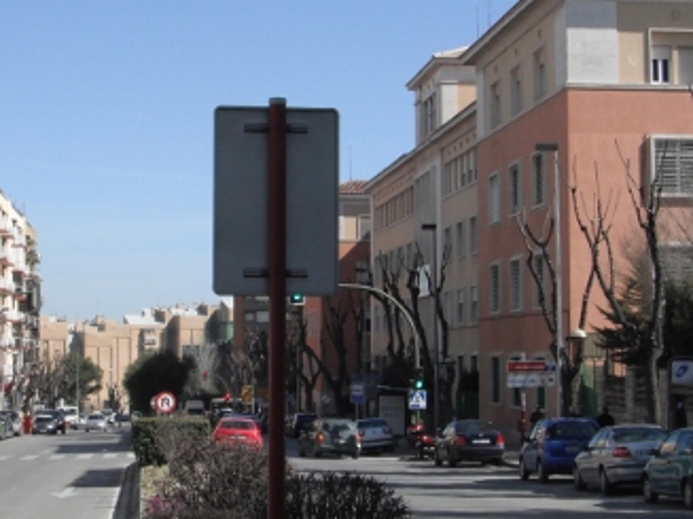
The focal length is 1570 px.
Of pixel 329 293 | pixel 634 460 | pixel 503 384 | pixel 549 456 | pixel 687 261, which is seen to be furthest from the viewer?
pixel 503 384

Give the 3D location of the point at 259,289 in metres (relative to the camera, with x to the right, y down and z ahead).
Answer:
(-0.44, 0.15, 8.00)

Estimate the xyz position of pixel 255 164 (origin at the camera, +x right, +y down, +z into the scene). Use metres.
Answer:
(-0.43, -0.45, 7.36)

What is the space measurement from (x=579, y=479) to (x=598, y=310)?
66.8 feet

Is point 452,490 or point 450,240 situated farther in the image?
point 450,240

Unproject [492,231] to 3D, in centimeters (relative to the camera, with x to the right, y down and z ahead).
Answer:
(622, -118, 6807)

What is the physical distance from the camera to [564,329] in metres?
51.8

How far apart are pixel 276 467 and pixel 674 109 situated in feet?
172

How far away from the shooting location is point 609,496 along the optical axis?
1348 inches

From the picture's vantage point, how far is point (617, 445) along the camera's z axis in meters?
34.5

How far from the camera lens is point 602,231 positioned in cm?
5032

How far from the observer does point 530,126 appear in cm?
6201

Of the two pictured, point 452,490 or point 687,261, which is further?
point 687,261

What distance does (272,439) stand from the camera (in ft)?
23.7

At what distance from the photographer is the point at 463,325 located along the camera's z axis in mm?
74272

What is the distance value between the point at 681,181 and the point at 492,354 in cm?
1348

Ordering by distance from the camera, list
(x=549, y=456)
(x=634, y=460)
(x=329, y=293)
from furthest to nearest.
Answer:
1. (x=549, y=456)
2. (x=634, y=460)
3. (x=329, y=293)

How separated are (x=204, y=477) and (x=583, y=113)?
43.1 metres

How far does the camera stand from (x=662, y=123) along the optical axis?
5776cm

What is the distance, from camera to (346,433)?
57.4m

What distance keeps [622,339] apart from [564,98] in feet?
35.5

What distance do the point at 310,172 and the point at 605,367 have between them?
5068cm

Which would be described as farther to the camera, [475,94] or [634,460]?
[475,94]
